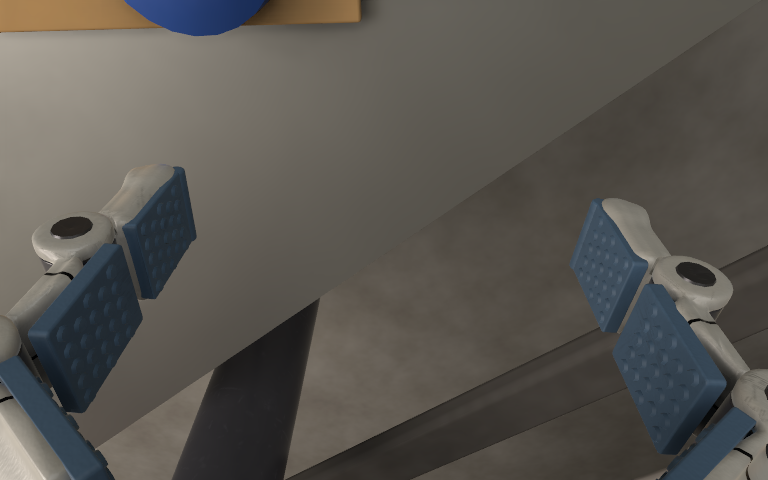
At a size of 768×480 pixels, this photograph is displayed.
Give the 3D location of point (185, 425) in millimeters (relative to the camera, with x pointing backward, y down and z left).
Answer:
(-1853, 676, 724)

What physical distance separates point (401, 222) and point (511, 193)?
35.76 inches

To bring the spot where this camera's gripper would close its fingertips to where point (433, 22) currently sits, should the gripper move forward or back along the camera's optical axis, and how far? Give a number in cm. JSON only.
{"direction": "forward", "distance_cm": 16.2}

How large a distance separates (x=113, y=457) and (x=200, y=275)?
1993mm

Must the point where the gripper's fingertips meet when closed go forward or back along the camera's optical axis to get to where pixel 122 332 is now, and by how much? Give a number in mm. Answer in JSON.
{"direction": "back", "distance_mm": 32}

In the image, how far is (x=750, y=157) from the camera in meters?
1.161

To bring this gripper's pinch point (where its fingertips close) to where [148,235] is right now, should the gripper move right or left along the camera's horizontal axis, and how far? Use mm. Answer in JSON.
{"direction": "left", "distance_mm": 54}

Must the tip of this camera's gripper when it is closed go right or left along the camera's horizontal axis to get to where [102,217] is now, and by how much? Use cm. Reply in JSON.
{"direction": "left", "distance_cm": 6.2}

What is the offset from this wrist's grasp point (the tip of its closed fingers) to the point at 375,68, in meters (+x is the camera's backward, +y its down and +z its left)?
(-0.179, -0.101, 0.006)

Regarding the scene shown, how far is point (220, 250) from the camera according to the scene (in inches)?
16.07

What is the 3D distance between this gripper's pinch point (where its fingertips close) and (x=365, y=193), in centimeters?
23.5

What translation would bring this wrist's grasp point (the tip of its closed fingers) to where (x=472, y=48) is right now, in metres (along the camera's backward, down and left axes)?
(-0.170, -0.110, -0.053)

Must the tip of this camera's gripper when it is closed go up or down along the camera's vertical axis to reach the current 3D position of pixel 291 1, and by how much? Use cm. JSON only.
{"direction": "up", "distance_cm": 13.0}

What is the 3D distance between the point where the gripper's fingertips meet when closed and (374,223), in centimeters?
24.8

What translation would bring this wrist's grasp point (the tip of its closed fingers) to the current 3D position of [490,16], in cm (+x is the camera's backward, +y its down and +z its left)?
(-15.9, -12.5, -6.2)

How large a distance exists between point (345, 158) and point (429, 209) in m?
0.073

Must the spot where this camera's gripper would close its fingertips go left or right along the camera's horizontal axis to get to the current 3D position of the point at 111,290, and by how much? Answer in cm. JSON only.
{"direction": "left", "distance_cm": 5.6}

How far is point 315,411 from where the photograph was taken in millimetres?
1776

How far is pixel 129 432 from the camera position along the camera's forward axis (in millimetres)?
1891

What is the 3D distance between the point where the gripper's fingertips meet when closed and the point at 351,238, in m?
0.258
